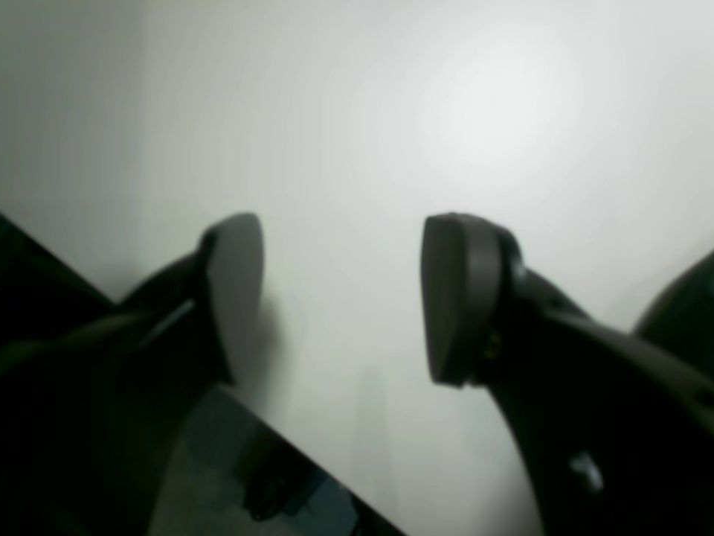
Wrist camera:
<question>Find the distance between the spot at (273, 153) and the camera. (Unit: inches)</question>
<answer>7.7</answer>
<question>I'm trying to figure out how much farther back the spot at (274, 502) is than the spot at (74, 266). Any idea? (Unit: inches)</question>
<answer>31.4</answer>
<question>What's the length of the vector from the spot at (273, 153) to the spot at (428, 196)? (Unit: inches)</question>
<answer>3.1</answer>
<question>In this picture, how far from the camera is the spot at (524, 137)? (Unit: inches)</question>
<answer>8.0</answer>
<question>How far is the spot at (74, 266) located from the spot at (524, 137)? (Unit: inches)</question>
<answer>9.1</answer>
